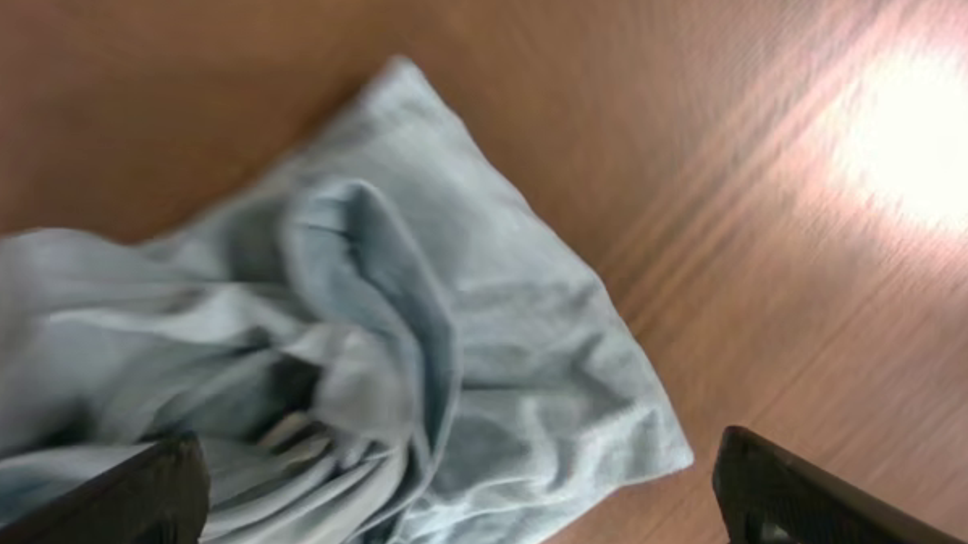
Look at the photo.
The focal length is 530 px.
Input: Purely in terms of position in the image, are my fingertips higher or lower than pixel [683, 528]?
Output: higher
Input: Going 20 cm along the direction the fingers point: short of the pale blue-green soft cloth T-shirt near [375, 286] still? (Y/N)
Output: N
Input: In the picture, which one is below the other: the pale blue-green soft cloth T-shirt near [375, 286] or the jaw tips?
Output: the jaw tips
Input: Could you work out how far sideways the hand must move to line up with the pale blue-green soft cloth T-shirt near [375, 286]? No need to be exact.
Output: left by 3 cm
